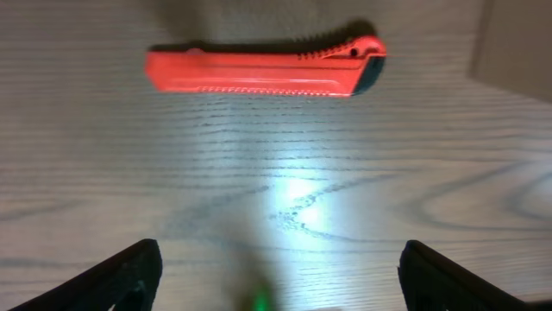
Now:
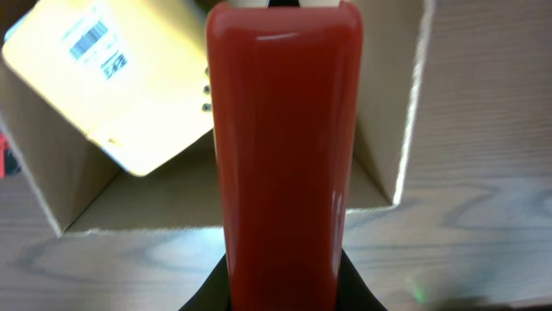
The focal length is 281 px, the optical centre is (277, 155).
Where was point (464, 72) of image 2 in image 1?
out of view
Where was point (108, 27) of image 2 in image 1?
out of view
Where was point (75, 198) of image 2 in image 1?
out of view
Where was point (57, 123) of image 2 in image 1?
out of view
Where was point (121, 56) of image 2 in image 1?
out of view
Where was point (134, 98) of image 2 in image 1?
out of view
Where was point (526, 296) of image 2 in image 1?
out of view
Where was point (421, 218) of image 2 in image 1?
out of view
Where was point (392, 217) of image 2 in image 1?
out of view
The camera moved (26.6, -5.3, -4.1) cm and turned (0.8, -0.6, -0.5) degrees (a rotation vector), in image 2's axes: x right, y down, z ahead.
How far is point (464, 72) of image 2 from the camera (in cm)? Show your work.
Match in image 1: out of view, so can't triangulate
Estimated depth ≈ 23.1 cm
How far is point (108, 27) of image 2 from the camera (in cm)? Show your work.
Match in image 1: out of view, so can't triangulate
Estimated depth ≈ 11.3 cm
